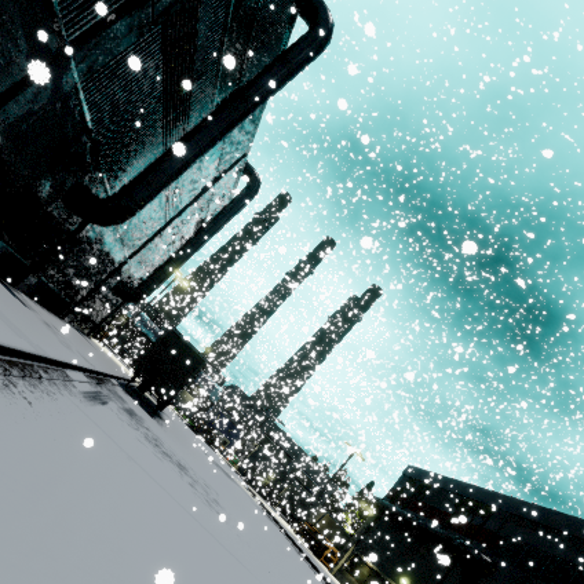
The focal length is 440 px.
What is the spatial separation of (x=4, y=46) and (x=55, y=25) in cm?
115

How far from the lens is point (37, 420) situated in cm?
539

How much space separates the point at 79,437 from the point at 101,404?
16.8 feet

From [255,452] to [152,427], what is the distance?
165ft

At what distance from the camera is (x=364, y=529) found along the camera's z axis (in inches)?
1355

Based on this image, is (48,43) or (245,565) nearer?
(245,565)

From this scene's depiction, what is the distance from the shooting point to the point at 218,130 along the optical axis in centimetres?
1630

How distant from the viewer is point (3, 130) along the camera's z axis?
9.75 metres

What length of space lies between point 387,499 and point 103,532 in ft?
119

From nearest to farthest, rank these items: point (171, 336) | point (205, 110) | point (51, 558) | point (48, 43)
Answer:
point (51, 558), point (48, 43), point (205, 110), point (171, 336)

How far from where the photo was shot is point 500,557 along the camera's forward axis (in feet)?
79.4

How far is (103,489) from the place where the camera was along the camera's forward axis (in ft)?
17.2

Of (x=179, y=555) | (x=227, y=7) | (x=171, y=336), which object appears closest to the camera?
(x=179, y=555)

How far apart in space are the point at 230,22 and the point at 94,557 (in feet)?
53.7

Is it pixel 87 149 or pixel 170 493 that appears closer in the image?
pixel 170 493

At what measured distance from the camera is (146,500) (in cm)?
653

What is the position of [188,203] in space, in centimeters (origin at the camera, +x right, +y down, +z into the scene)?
(-634, -517, 2658)

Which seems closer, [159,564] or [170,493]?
[159,564]

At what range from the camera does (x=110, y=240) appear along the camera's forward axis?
817 inches

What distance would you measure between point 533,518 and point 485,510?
11.8ft

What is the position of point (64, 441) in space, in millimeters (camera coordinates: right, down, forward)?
(-3127, 2052, 5564)

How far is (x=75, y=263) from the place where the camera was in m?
19.3

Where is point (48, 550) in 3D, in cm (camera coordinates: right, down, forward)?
(-182, 193, 294)
